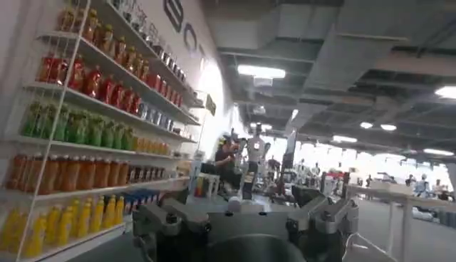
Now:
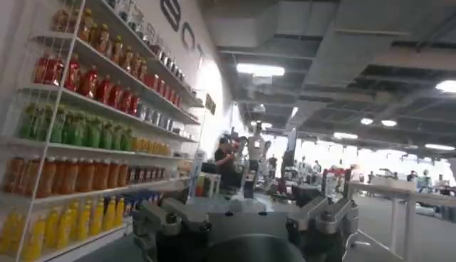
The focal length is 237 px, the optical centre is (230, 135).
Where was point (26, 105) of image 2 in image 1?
[30, 102]
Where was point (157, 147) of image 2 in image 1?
[157, 146]
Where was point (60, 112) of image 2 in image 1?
[63, 111]
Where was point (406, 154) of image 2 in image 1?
[405, 158]
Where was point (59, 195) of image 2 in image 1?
[60, 192]
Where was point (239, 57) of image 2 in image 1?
[240, 58]
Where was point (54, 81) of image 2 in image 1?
[58, 80]
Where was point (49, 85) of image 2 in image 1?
[53, 84]
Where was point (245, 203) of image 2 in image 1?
[244, 204]
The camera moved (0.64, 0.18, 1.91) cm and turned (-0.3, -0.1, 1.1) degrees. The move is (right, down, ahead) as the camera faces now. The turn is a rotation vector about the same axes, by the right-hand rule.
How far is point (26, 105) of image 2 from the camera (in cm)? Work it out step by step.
In image 1: (30, 102)
Lens distortion: small
With the camera's turn undone = (30, 102) rotated by (0.3, 0.1, -1.1) degrees = (30, 105)
Parallax in x = 30 - 26 = 4 px, too small to triangulate
Depth by eye ≈ 135.6 cm
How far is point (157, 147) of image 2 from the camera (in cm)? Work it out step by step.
In image 1: (157, 146)
Lens distortion: small
With the camera's turn undone = (157, 146) rotated by (0.3, 0.1, -1.1) degrees = (158, 146)
Parallax in x = 158 - 157 = 1 px, too small to triangulate
Depth by eye ≈ 286.2 cm
